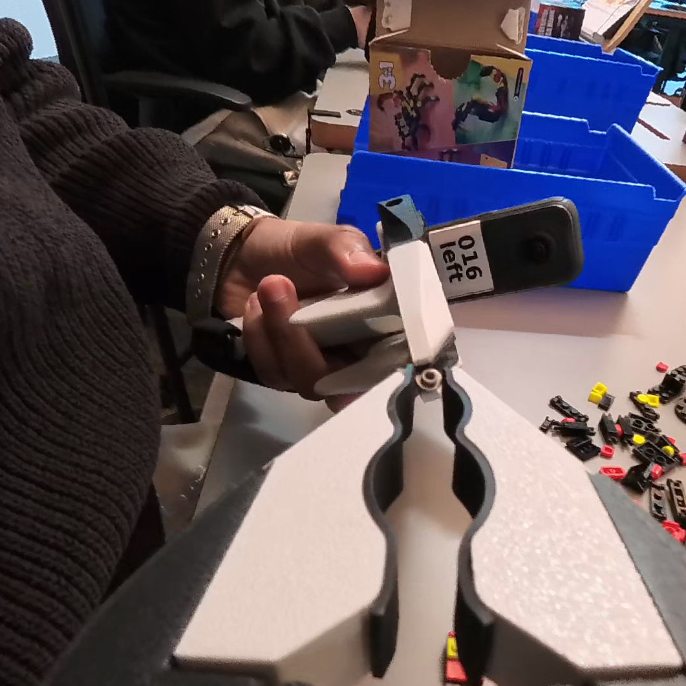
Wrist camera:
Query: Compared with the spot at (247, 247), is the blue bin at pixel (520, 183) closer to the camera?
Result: no
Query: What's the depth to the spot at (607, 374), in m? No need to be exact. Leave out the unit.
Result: 0.37
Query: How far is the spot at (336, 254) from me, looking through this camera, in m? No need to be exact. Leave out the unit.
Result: 0.23
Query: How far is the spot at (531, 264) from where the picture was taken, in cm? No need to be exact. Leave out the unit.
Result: 28
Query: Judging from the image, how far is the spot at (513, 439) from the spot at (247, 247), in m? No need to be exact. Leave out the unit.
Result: 0.22
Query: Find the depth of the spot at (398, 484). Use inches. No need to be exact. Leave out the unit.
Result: 4
